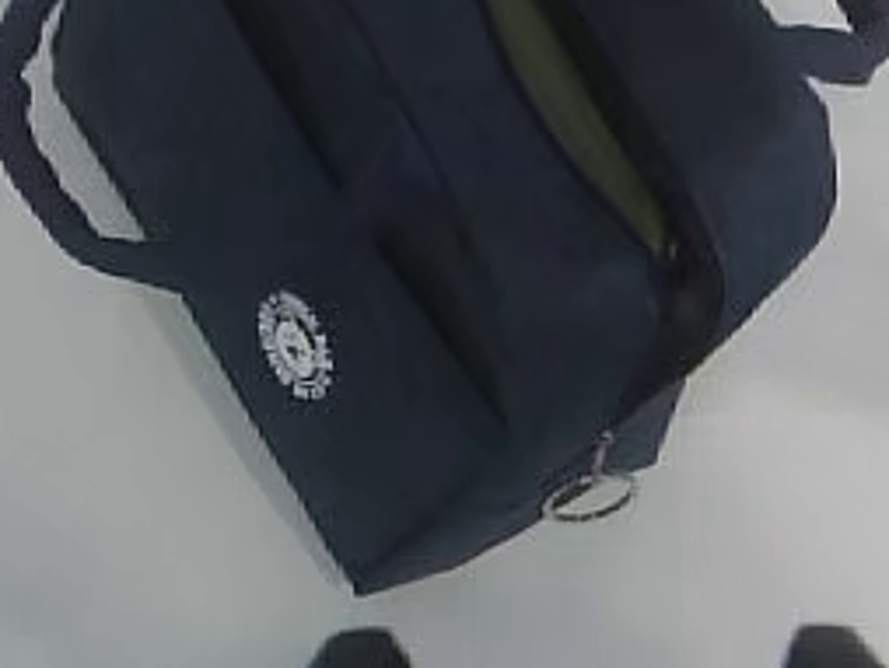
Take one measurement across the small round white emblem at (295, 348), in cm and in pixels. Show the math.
Actual size ~ 3.3 cm
Opposite edges: (269, 296), (319, 396)
Size in pixels = sqrt((319 - 269)**2 + (396 - 296)**2) = 112 px
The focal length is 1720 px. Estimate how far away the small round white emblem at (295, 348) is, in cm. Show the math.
Depth = focal length * actual size / size in pixels = 1720 * 3.3 / 112 = 50.7 cm
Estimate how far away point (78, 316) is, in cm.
57.2
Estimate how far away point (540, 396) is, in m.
0.46
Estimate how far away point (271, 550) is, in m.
0.56
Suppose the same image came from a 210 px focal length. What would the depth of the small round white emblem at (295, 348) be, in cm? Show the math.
Depth = focal length * actual size / size in pixels = 210 * 3.3 / 112 = 6.2 cm
